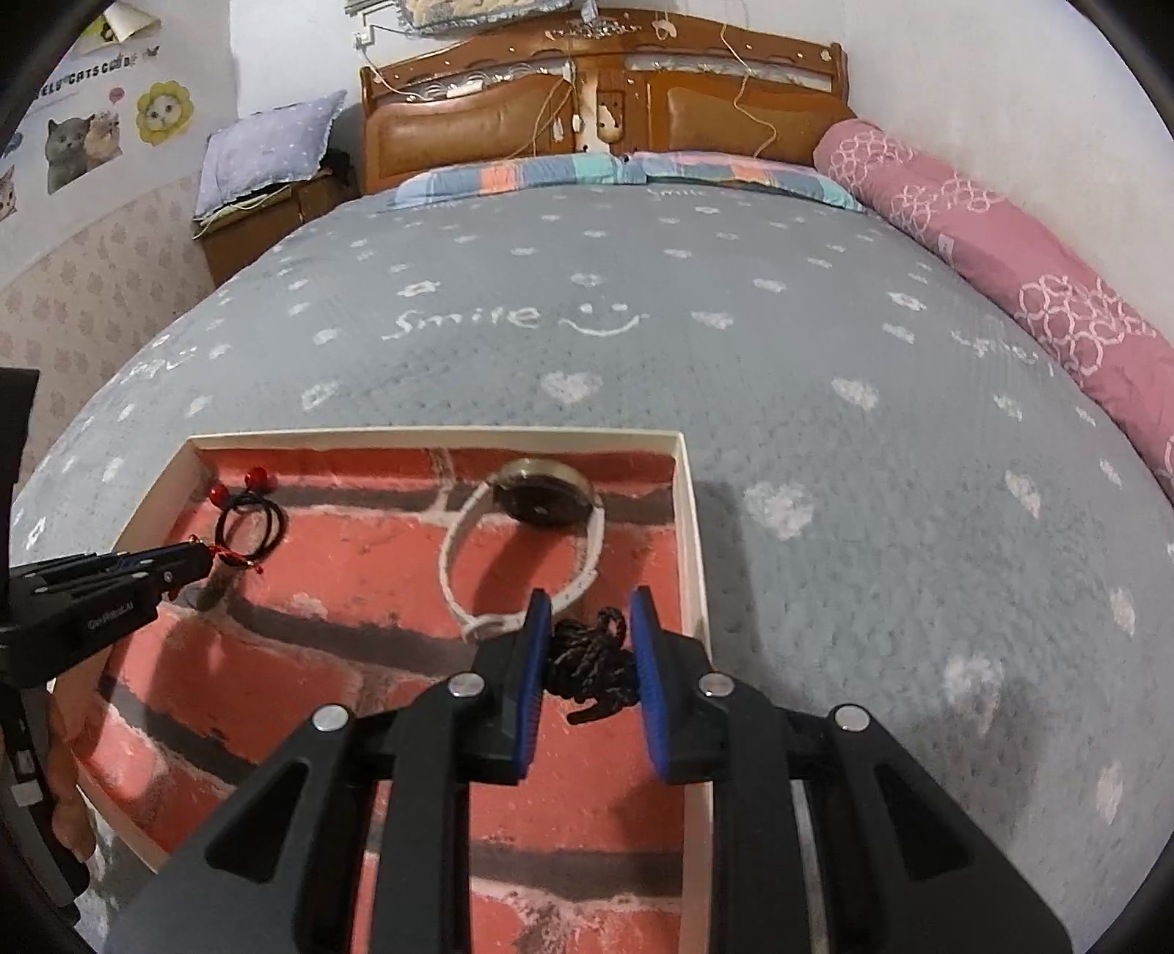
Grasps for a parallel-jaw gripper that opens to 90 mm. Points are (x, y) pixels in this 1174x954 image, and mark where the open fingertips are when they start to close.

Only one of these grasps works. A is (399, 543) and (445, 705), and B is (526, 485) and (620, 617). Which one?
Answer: B

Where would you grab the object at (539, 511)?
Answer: [[444, 533], [642, 568]]

